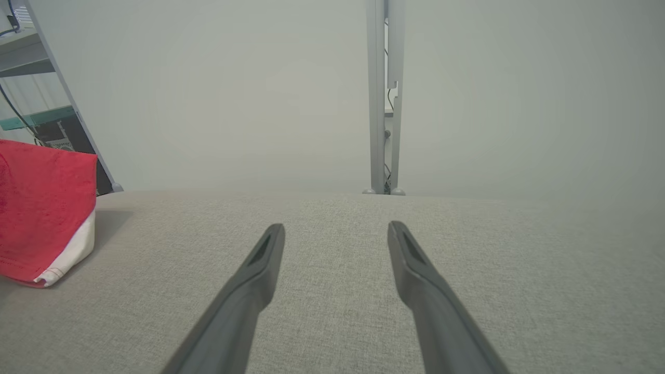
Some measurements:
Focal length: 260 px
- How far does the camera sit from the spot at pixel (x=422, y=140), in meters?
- Around 0.607 meters
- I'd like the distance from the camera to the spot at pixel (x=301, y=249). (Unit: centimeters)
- Around 26.9 centimeters
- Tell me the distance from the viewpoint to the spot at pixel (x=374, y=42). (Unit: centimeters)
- Around 53.6 centimeters
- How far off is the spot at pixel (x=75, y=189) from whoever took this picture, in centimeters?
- Around 31.4 centimeters
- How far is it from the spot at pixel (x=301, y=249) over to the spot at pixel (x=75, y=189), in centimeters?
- Around 30.4 centimeters
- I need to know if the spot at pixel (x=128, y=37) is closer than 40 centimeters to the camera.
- No
